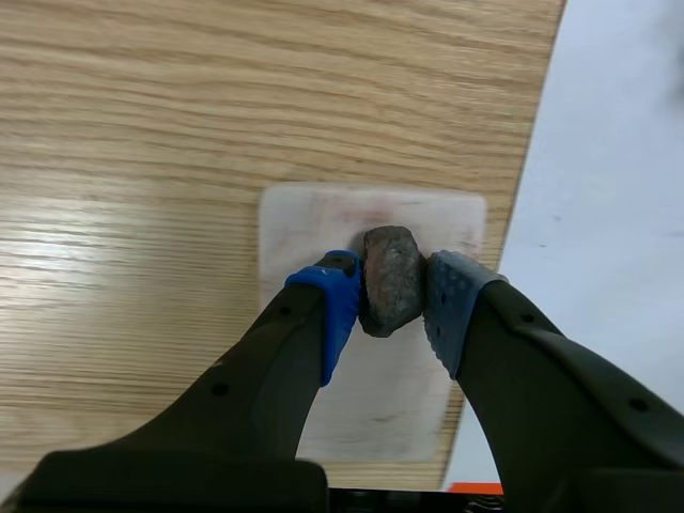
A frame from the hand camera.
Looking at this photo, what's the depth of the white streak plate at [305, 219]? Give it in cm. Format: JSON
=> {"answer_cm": 11.5}
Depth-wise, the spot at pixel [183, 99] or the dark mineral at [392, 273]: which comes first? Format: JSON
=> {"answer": "spot at pixel [183, 99]"}
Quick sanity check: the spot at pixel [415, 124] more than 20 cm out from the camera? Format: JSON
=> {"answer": false}
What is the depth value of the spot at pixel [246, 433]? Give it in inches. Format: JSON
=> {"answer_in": 2.8}
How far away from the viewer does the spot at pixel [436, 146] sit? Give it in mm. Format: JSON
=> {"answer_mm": 117}
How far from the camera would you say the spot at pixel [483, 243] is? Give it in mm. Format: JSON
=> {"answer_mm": 130}
